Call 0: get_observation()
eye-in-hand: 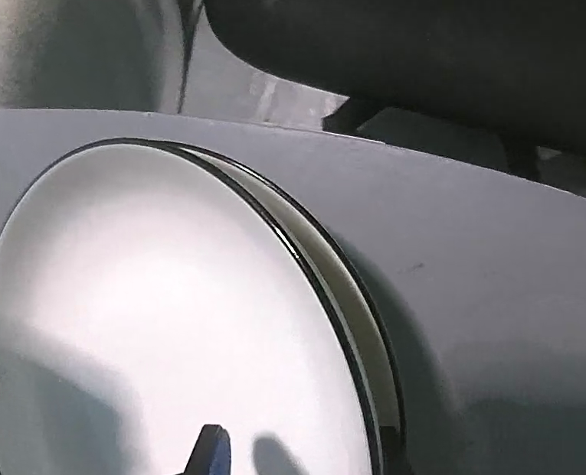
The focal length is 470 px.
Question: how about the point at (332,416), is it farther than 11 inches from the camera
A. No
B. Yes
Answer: A. No

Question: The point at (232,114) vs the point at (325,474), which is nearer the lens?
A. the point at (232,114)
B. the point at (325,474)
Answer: B. the point at (325,474)

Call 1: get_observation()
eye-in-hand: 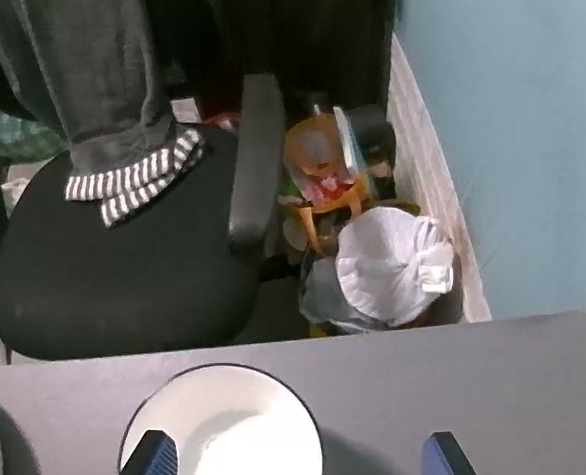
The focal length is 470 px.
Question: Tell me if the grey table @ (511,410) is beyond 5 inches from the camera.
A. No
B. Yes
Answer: B. Yes

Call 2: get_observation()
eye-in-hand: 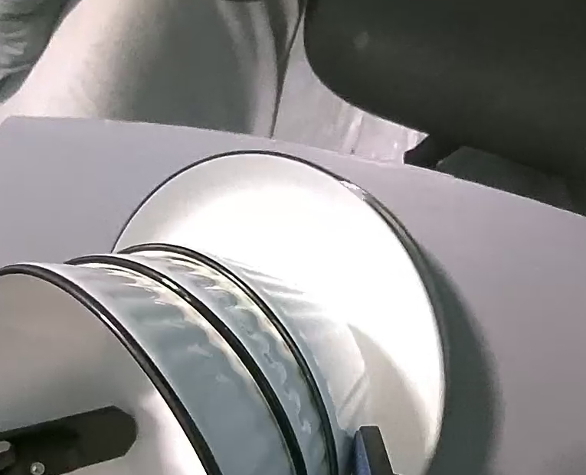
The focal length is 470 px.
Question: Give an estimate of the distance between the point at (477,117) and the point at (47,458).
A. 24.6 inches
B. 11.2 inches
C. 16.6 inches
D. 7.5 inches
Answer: C. 16.6 inches

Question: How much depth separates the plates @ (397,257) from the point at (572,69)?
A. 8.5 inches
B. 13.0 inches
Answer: A. 8.5 inches

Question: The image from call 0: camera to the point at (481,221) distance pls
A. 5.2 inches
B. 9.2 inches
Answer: A. 5.2 inches

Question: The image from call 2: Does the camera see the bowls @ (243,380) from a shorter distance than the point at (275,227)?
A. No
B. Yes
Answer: B. Yes

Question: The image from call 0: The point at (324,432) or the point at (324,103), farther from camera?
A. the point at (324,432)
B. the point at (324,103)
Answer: B. the point at (324,103)

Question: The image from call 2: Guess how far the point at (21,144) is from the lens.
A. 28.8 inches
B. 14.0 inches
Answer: B. 14.0 inches

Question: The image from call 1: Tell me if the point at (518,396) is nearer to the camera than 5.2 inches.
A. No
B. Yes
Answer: A. No

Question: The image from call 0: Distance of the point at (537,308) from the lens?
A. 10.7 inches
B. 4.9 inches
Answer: B. 4.9 inches

